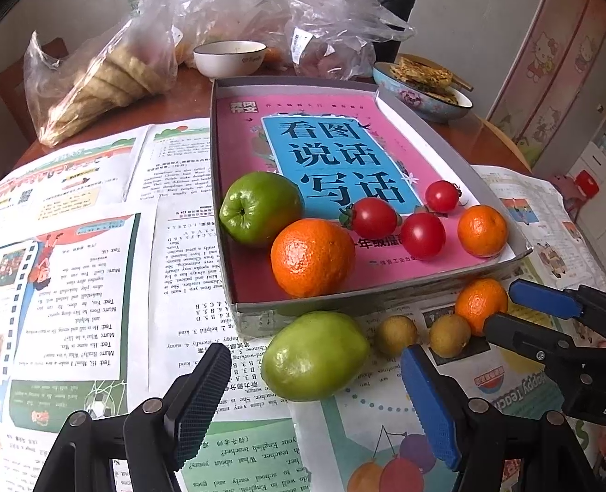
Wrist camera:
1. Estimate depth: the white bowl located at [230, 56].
Around 32.8 centimetres.
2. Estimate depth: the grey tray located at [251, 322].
Around 12.8 centimetres.
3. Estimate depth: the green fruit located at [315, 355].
Around 11.0 centimetres.
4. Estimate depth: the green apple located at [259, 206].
Around 14.1 centimetres.
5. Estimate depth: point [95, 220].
Around 18.5 centimetres.
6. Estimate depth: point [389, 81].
Around 37.1 centimetres.
